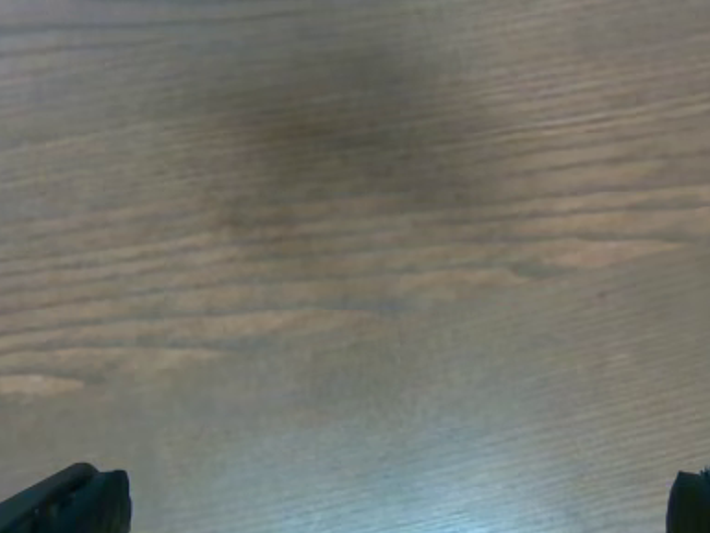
Going straight from the surface at (325,229) to the surface at (301,209) covers 1.8 cm.
The surface at (248,34) has a depth from the camera of 37.0 cm.
The estimated depth of the surface at (240,458) from the camera is 32.1 cm.
The distance between the camera and the surface at (325,229) comes out to 34.5 cm.
As the crow flies, the surface at (307,423) to the surface at (380,393) is 4.3 cm.
